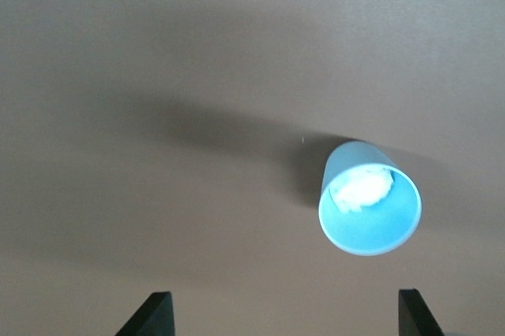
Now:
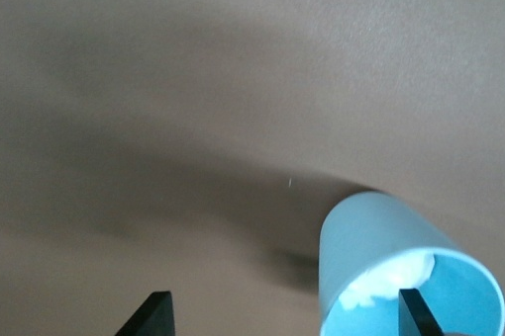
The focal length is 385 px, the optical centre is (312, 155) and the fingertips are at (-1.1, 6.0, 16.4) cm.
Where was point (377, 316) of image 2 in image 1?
[364, 217]
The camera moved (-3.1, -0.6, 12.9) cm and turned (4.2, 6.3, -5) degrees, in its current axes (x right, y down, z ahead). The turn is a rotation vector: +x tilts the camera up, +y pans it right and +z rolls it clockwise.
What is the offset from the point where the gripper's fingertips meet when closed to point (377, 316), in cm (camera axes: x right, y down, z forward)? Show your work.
Match in image 1: (364, 217)
Lens distortion: small
Without the rotation = (364, 217) rotated by (-4.2, -6.3, 5) degrees = (315, 248)
Disparity in y = 248 - 316 = -68 px
Pixels from centre = 248 - 155 = 93 px
Depth = (focal length × move down - pixels from centre × move ahead) / disparity = (385 × (-0.6) - 93 × 12.9) / (-68) = (-231 - 1199.7) / (-68) = -1430.7 / (-68) = 21.0 cm
Right of the camera = (x - centre x) × depth / focal length = (377 - 312) × 21.0 / 385 = 3.5 cm
Down from the camera = (y - centre y) × depth / focal length = (316 - 155) × 21.0 / 385 = 8.8 cm
Offset = (right, down, depth) - fingertips = (3.5, 8.8, 21.0) - (-1.1, 6.0, 16.4) = (4.6, 2.8, 4.6) cm
If I closed now, would that point be between the fingertips? no
